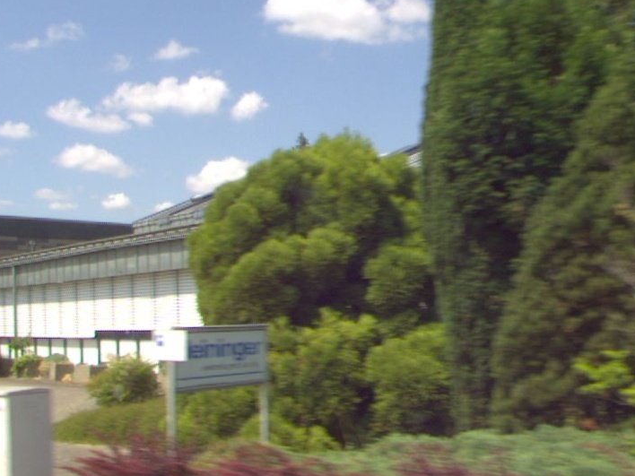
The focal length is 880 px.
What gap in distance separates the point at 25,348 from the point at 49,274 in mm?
2690

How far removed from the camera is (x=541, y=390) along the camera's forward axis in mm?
6807

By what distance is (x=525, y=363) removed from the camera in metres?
7.28

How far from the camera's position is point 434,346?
9.34 m

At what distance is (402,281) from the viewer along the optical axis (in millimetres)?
9922

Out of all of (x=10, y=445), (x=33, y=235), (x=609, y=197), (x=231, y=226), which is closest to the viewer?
(x=10, y=445)

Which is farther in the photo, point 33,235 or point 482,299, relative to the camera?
point 33,235

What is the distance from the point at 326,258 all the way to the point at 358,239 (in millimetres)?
566

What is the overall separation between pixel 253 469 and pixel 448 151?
3.80 metres

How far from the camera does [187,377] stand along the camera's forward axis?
6.78 m

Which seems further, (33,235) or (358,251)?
(33,235)

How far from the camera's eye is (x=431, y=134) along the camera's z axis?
26.2ft

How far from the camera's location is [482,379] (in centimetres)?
799

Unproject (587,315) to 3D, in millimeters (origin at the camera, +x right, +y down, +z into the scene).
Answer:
(2193, 603, 6980)

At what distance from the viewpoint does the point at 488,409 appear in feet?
26.6

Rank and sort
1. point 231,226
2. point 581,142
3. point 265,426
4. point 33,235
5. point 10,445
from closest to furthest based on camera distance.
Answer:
point 10,445 < point 581,142 < point 265,426 < point 231,226 < point 33,235

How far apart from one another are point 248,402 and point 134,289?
12.6 metres

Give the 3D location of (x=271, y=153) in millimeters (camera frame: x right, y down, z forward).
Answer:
(-510, -917, 10331)

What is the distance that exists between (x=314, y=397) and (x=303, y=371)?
0.30 metres

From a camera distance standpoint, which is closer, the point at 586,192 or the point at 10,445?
the point at 10,445

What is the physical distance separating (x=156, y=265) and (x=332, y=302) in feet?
29.9

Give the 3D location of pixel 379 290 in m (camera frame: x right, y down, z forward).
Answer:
(0.72, 0.57, 9.94)

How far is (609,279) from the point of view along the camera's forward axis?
6719mm
